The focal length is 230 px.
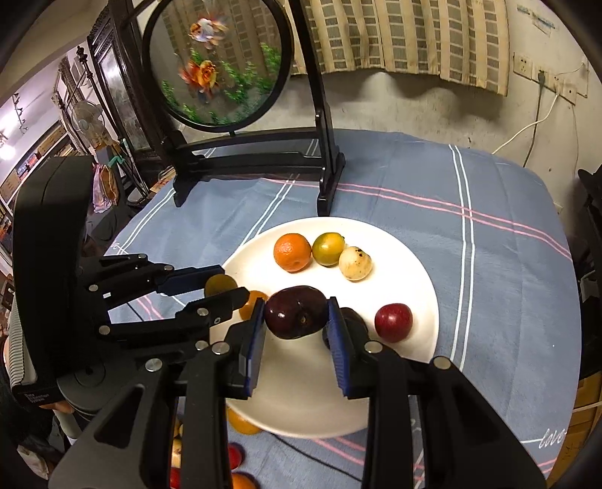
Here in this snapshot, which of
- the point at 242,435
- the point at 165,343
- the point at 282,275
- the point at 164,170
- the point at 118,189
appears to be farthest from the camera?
the point at 118,189

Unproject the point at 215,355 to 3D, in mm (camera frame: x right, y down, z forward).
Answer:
(-29, 39, 71)

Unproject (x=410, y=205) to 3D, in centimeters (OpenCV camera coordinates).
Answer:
(16.3, -5.9, 30.6)

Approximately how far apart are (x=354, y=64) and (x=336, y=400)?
898mm

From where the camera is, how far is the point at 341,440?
0.521 feet

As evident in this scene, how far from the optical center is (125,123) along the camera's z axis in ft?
3.90

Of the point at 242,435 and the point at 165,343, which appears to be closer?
the point at 165,343

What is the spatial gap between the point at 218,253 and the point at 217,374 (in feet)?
0.97

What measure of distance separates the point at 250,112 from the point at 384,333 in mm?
363

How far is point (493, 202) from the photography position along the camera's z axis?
0.26 metres

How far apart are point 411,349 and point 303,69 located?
0.86 m

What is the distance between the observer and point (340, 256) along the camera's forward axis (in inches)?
10.16

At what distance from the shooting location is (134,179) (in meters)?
1.60

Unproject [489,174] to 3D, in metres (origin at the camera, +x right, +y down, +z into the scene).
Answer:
(0.347, -0.129, 0.297)

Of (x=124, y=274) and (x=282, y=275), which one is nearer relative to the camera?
(x=124, y=274)

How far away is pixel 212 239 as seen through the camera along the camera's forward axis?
36.4 cm

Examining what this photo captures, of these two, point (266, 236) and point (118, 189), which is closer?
point (266, 236)

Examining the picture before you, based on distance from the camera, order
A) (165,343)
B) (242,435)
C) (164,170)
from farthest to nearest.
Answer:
1. (164,170)
2. (242,435)
3. (165,343)

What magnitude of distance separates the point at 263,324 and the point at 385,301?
0.17m

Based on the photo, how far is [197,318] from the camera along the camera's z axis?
12.1 centimetres

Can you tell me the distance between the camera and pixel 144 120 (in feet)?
3.54

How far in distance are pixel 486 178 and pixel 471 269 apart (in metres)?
0.20

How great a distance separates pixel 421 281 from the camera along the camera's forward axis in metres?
0.22
